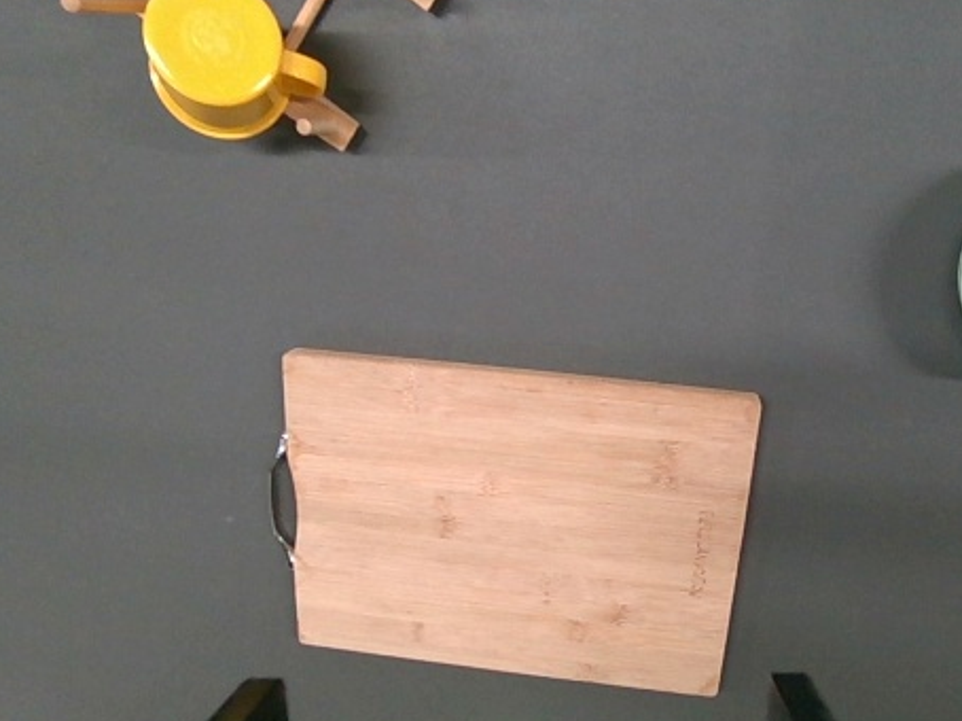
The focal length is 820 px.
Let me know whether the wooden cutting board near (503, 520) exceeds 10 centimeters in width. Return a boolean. True
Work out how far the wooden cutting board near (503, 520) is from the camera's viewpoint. 23.4 inches
